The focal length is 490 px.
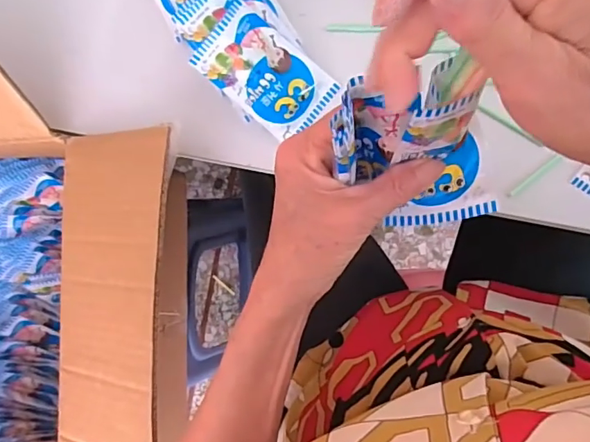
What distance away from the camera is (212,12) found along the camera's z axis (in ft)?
1.255

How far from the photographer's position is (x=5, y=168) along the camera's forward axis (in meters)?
0.544

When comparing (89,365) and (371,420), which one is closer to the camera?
(371,420)

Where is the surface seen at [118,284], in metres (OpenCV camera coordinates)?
(-0.137, 0.049, 0.386)

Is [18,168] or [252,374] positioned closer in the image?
[252,374]

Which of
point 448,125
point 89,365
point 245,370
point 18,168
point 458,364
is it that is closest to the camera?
point 448,125

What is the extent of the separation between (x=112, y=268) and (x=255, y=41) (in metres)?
0.208

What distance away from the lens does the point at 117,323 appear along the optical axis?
38.1 centimetres

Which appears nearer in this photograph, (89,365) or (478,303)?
(89,365)

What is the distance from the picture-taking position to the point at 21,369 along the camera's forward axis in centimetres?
59.7

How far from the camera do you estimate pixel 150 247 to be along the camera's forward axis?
1.195ft

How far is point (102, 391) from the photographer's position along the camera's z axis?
0.389 m

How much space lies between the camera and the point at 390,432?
0.252 meters

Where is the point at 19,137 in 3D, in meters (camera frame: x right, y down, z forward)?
(-0.244, -0.074, 0.441)

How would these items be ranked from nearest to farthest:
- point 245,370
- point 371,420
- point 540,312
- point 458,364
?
point 371,420 → point 245,370 → point 458,364 → point 540,312

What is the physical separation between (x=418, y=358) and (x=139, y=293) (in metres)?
0.214

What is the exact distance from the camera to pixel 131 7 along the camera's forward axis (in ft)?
1.439

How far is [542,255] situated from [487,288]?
126 millimetres

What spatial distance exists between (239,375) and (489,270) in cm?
38.6

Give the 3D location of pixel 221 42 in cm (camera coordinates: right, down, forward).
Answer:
(-5.5, -13.3, 36.9)

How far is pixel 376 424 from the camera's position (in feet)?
0.847

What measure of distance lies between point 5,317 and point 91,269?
0.255 m
